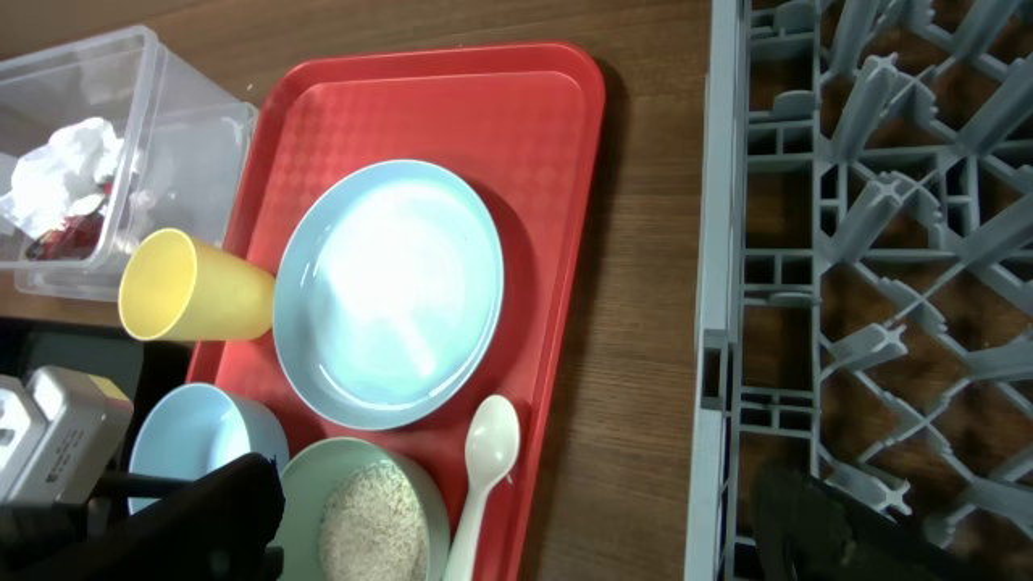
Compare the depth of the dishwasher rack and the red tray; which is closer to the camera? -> The dishwasher rack
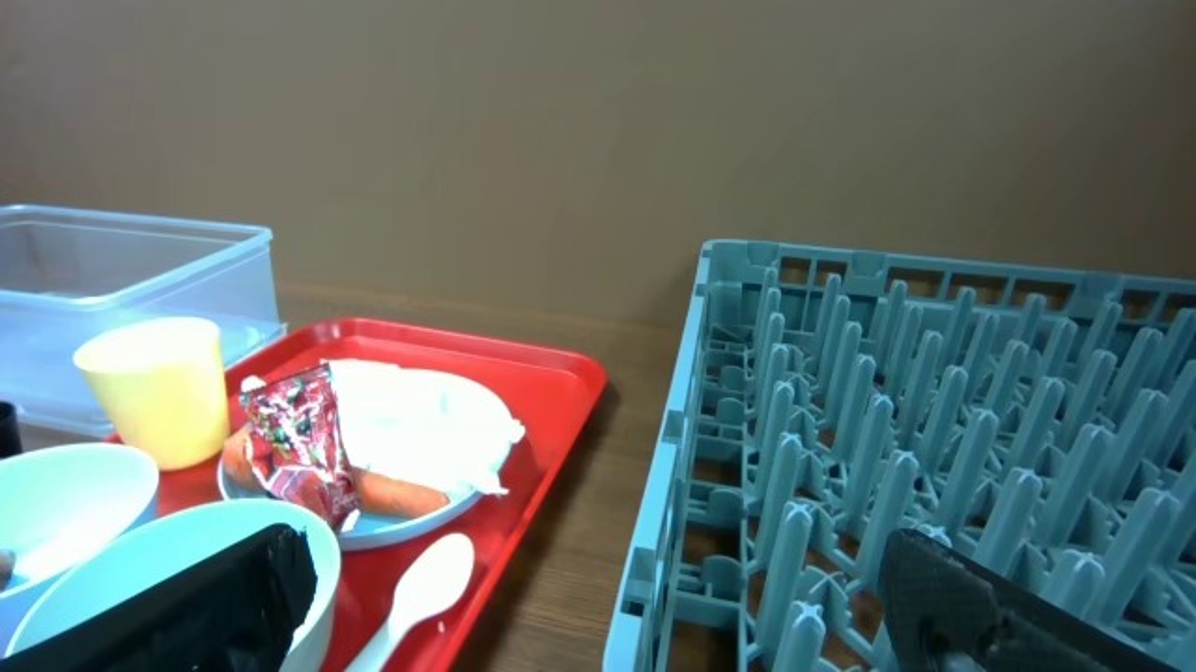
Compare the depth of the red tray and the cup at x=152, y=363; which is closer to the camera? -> The cup
